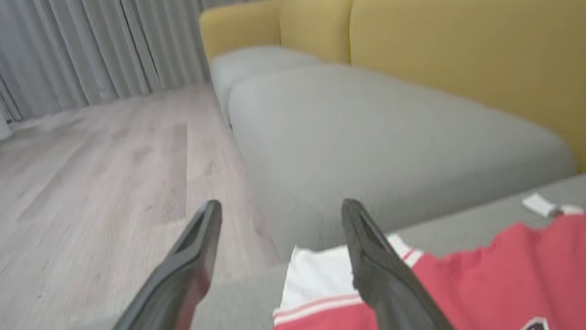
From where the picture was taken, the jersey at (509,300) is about 24 centimeters away.
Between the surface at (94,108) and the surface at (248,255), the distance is 286 centimeters.
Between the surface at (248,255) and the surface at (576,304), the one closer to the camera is the surface at (576,304).
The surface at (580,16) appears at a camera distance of 58 centimeters.
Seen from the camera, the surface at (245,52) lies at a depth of 210 centimeters.
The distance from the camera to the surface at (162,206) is 117 centimeters.
